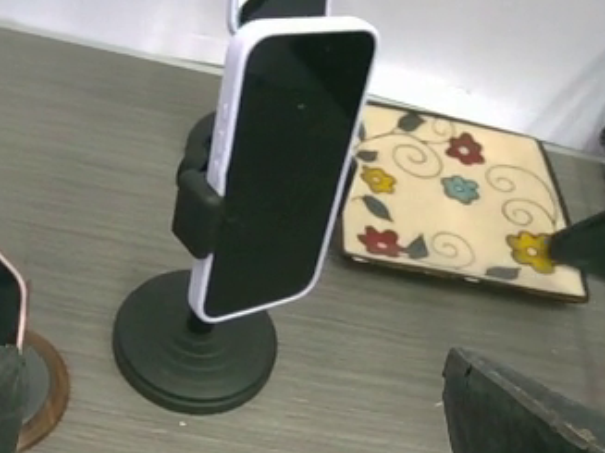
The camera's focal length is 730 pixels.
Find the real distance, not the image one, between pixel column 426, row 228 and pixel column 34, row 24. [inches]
Approx. 17.3 in.
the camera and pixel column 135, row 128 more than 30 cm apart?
Yes.
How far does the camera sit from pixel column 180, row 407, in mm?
Approx. 447 mm.
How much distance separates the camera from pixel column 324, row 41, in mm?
Approx. 301 mm.
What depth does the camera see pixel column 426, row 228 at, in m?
Approx. 0.618 m.
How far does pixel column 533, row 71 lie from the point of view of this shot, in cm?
Approx. 75.3 cm.
